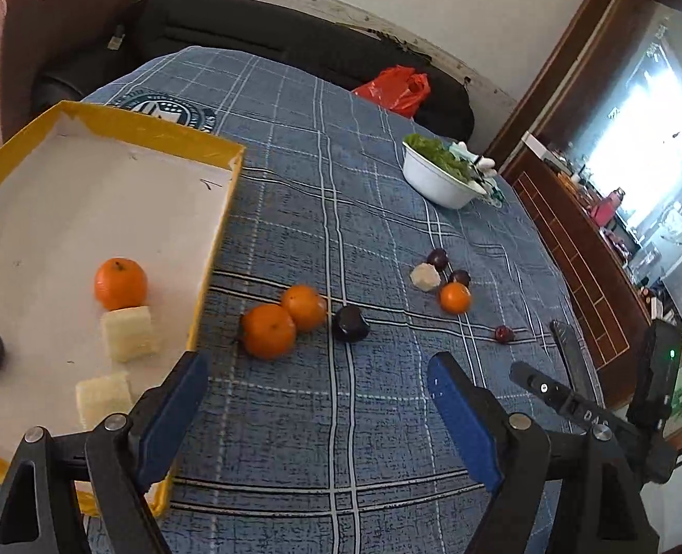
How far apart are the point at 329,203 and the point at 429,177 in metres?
0.159

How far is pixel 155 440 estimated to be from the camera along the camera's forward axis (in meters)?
0.064

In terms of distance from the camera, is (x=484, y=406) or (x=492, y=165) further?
(x=492, y=165)

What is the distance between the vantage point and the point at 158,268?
0.210 metres

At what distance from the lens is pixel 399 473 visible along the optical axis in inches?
7.61

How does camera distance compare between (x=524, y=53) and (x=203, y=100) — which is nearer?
(x=203, y=100)

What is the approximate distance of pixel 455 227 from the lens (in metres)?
0.461

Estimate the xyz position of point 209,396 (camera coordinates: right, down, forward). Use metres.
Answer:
(-0.080, 0.075, 0.176)

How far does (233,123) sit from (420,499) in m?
0.465

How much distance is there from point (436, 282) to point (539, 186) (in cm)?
123.5

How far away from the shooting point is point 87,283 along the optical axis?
171 mm

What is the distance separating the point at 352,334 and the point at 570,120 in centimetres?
168.4

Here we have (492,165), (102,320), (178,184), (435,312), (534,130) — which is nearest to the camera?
(102,320)

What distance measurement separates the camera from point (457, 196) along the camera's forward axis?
0.433m

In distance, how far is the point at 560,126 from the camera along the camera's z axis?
1.192 meters

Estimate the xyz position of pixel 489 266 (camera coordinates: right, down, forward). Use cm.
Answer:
(22.3, -1.5, 44.3)

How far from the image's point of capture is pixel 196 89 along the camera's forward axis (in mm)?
412
